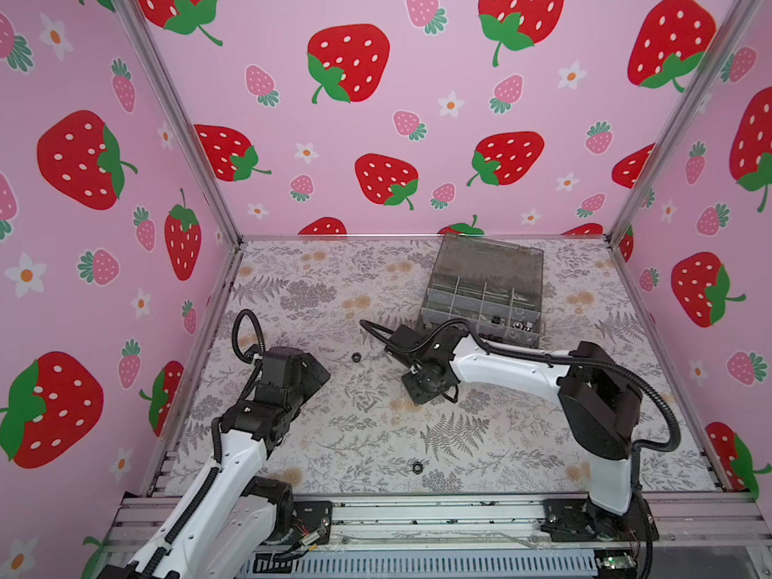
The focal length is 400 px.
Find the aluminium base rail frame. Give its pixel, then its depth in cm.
(361, 524), 76.6 cm
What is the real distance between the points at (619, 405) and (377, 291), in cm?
71.9
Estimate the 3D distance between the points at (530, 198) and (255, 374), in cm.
89.5
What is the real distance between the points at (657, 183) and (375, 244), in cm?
80.1
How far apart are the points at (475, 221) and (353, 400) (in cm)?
64.8
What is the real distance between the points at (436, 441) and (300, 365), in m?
0.365
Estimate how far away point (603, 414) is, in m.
0.492
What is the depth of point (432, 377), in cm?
65.5
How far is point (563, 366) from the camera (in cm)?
51.6
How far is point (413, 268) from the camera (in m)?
1.168
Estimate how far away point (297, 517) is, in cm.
75.0
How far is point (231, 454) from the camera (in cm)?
52.4
